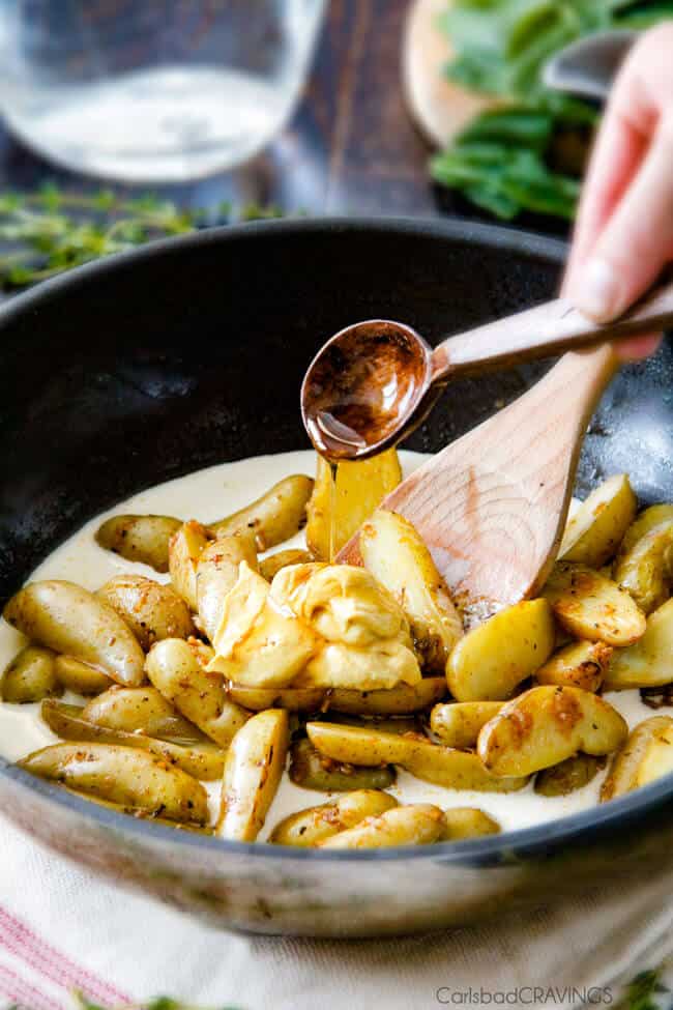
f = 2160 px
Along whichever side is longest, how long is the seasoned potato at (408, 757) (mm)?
62
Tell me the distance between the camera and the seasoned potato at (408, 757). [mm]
599
